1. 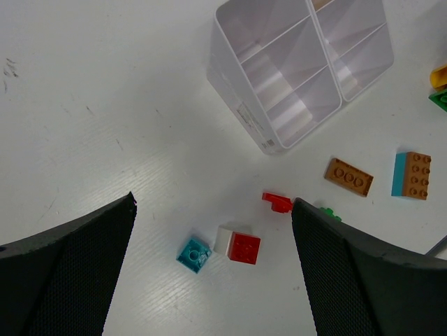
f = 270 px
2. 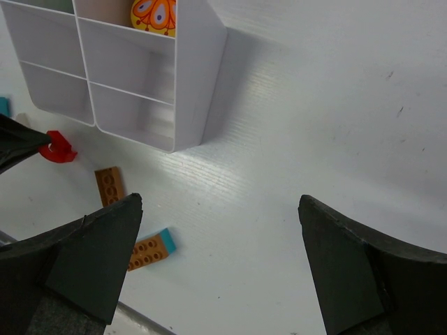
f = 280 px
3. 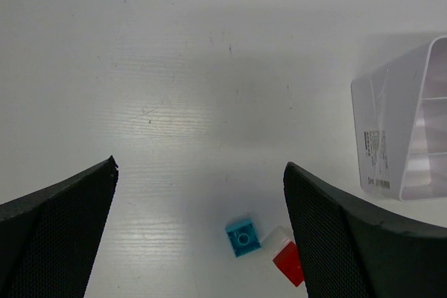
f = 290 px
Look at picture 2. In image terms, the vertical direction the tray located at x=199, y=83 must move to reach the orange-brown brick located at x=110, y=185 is down.
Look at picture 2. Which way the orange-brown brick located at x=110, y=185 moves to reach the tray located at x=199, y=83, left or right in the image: right.
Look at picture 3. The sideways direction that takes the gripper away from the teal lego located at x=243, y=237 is left.
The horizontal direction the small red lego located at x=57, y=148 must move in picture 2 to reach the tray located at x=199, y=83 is right.
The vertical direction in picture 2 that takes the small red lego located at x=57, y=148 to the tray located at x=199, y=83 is up.
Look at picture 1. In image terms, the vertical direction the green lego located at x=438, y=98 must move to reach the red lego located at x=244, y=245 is down.
